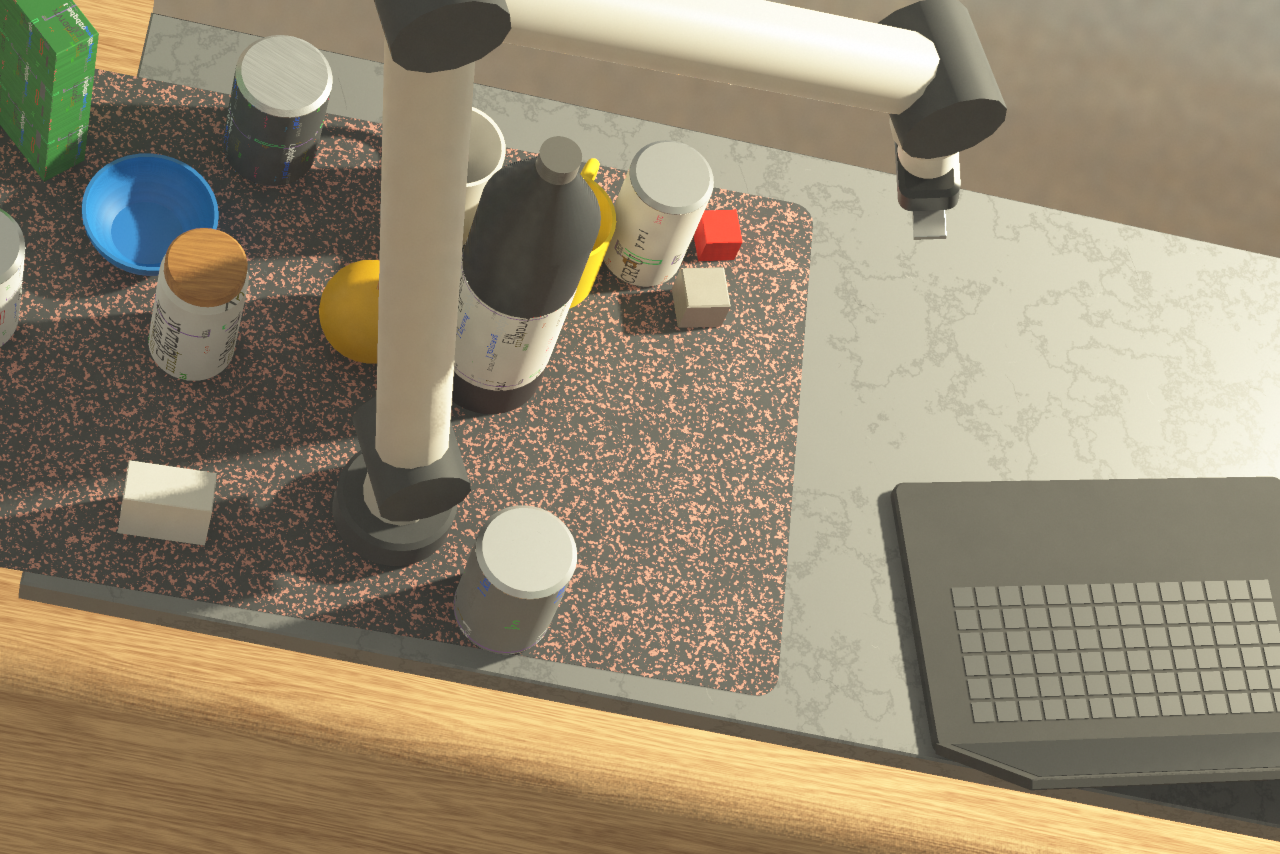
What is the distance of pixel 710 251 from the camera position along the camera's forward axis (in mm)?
2610

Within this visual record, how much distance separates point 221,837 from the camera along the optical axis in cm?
323.3

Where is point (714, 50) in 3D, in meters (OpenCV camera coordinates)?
(0.043, -0.219, 1.911)

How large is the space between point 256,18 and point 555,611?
0.739 m

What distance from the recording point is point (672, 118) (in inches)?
115.86

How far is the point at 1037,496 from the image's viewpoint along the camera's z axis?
2576 mm

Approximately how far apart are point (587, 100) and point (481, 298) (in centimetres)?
58.9

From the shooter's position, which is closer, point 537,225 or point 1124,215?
point 537,225

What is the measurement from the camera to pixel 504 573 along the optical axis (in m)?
2.340

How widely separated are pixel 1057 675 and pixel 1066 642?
0.096 ft

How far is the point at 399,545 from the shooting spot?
2417 millimetres

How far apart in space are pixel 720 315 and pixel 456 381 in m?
0.227

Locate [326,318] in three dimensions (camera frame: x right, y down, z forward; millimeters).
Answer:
(-237, -82, 2476)

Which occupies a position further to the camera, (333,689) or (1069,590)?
(333,689)

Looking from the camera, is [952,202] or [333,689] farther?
[333,689]

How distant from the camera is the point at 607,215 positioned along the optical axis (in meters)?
2.540

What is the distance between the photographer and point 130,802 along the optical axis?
3230mm
